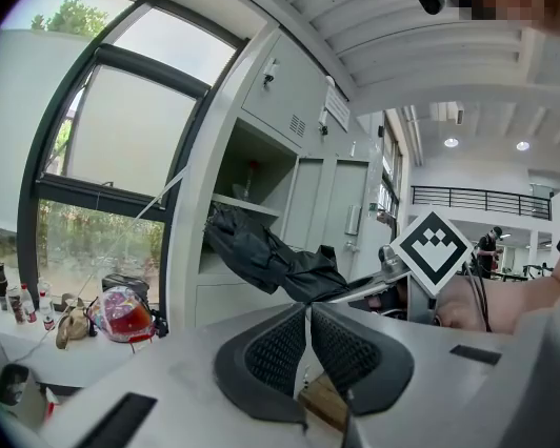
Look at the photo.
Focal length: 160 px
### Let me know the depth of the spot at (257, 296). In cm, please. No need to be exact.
49 cm

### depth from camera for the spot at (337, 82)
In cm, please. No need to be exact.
129 cm

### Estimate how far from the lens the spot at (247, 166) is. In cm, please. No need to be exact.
78 cm

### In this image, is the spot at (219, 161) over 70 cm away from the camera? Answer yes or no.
no

